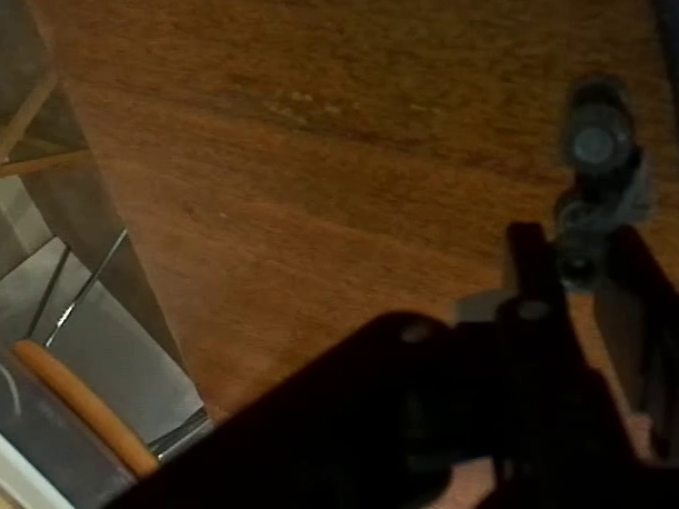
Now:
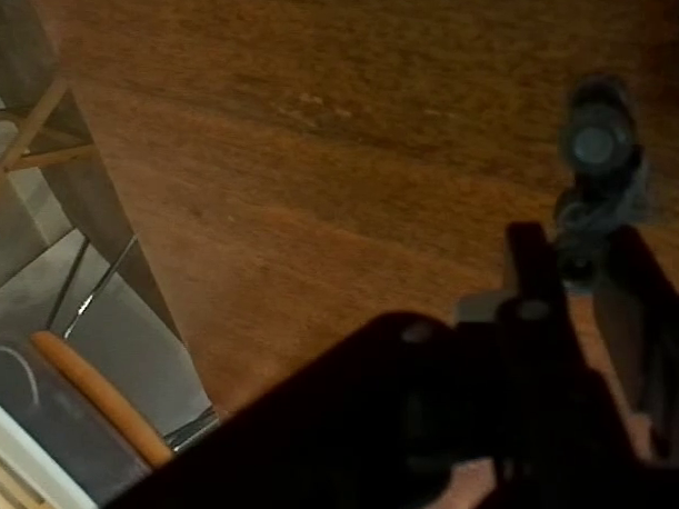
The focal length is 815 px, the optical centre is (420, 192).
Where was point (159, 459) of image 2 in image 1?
[144, 468]
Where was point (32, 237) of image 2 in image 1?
[12, 246]
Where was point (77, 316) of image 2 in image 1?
[58, 324]
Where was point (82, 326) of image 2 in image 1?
[63, 334]
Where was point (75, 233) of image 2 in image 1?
[55, 242]
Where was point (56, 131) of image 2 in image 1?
[36, 139]
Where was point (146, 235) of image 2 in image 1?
[138, 233]
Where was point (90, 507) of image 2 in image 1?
out of view
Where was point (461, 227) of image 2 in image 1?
[446, 217]
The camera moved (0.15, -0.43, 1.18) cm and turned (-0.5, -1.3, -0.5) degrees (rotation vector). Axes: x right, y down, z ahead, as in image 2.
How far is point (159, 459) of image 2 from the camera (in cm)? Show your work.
Match in image 1: (144, 468)
Lens distortion: small
Corrected for the turn = (144, 468) rotated by (0.5, 1.3, 0.5) degrees = (163, 456)
Shift in x = 163 - 159 = 4 px, too small to triangulate
Estimated depth ≈ 189.5 cm
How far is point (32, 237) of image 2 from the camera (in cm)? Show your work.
Match in image 1: (12, 246)
Lens distortion: small
Corrected for the turn = (12, 246) rotated by (0.5, 1.3, 0.5) degrees = (35, 235)
Shift in x = 35 - 32 = 3 px, too small to triangulate
Estimated depth ≈ 230.4 cm
